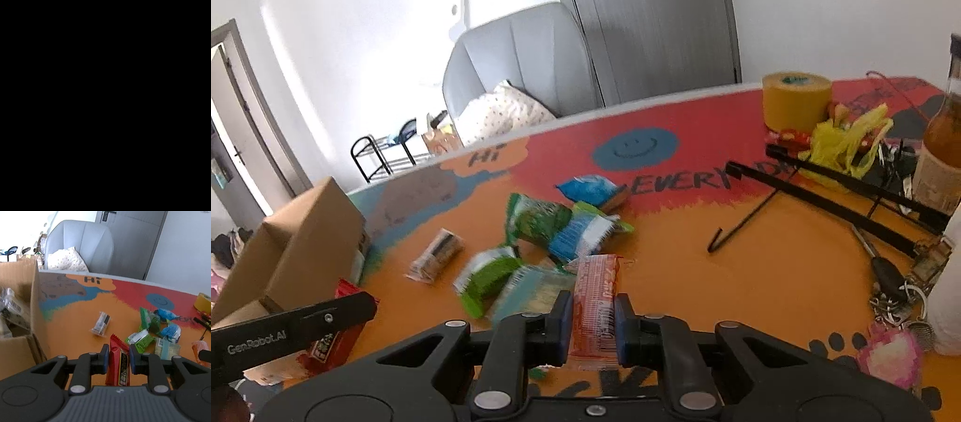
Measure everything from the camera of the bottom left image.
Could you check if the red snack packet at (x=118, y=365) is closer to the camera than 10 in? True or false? true
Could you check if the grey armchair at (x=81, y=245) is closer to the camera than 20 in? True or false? false
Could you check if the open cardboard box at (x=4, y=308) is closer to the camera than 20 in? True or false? true
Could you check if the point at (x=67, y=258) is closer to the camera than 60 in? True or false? true
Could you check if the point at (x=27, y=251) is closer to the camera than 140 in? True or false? true
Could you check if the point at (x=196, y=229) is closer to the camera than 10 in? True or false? false
